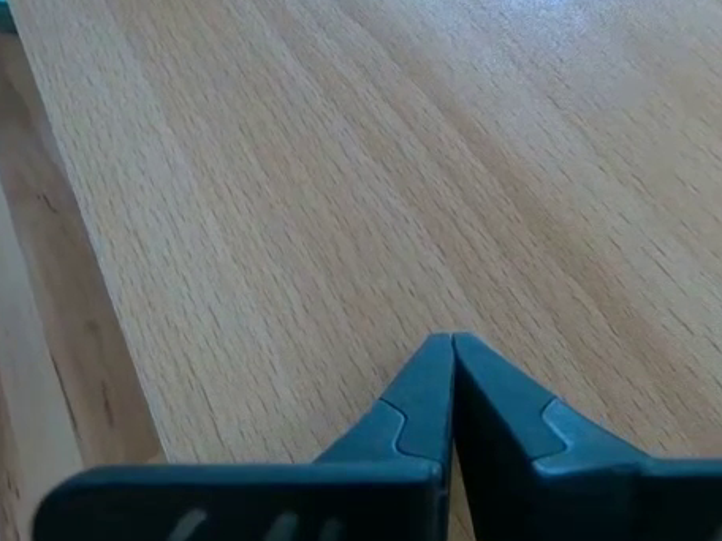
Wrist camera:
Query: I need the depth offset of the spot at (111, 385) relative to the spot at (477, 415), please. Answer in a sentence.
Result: With the spot at (477, 415) set to zero depth, the spot at (111, 385) sits at 0.184 metres.
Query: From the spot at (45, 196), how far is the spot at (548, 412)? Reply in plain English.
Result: Straight-line distance, the spot at (45, 196) to the spot at (548, 412): 0.328 metres.
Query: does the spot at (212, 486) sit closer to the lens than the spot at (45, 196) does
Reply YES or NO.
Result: YES
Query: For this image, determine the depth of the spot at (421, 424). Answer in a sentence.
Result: The z-distance from the camera to the spot at (421, 424) is 0.067 metres.
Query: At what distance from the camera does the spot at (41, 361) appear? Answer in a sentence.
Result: The image puts the spot at (41, 361) at a depth of 0.275 metres.
